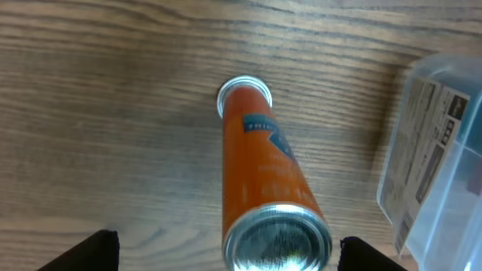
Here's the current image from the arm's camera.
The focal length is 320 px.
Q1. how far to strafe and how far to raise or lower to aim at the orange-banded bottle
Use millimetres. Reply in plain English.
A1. Along its own axes, the gripper should go toward the orange-banded bottle by 13 millimeters right and 16 millimeters up.

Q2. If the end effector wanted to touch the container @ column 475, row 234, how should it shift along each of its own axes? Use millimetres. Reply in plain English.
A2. The hand-frame displacement from the fingertips to the container @ column 475, row 234 is 102 millimeters right, 21 millimeters down and 28 millimeters forward.

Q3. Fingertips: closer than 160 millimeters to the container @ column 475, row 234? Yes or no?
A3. Yes

